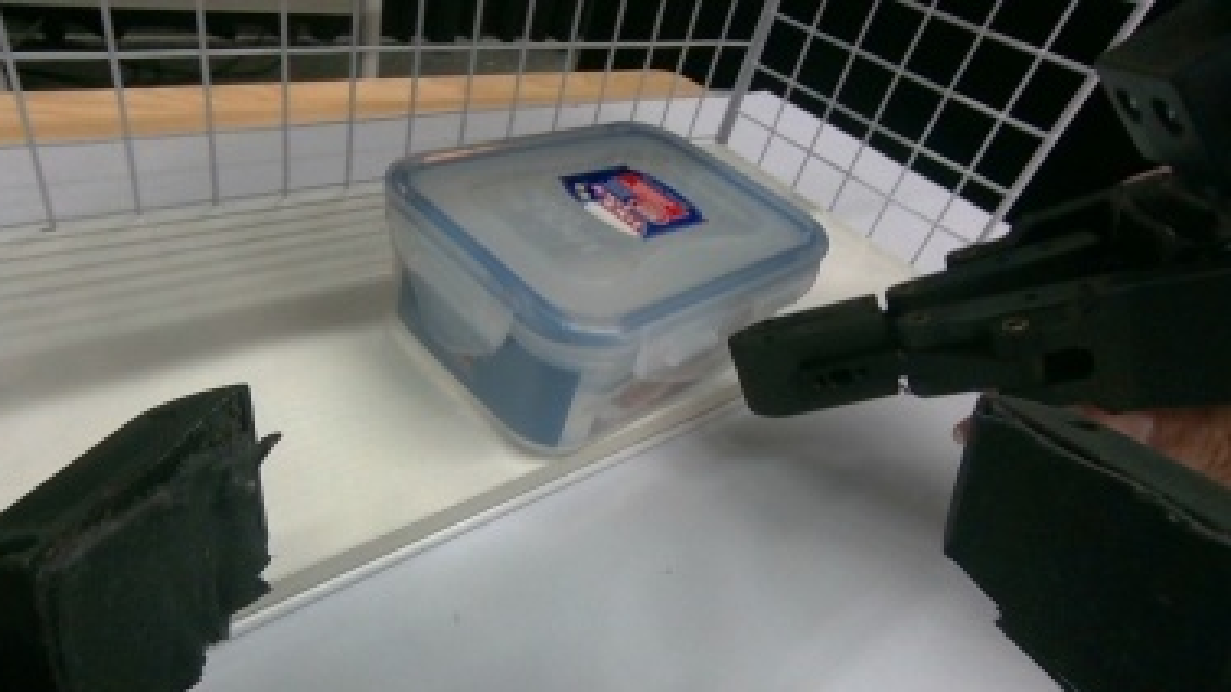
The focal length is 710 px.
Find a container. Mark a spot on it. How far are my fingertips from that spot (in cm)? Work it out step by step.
Where the fingertips would meet: at (599, 439), depth ≈ 11.4 cm
Container: at (605, 266), depth ≈ 18.8 cm
Ahead = object depth - fingertip depth = 18.8 - 11.4 = 7.4 cm
Right of the fingertips ≈ 0.8 cm
Down from the fingertips ≈ -4.1 cm
Total distance = sqrt(ahead^2 + right^2 + down^2) = sqrt(7.4^2 + 0.8^2 + (-4.1)^2) = 8.5 cm
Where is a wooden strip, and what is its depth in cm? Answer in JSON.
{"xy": [177, 112], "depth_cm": 33.5}
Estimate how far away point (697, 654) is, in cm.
18.1
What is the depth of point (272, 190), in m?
0.275
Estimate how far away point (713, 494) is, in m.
0.224
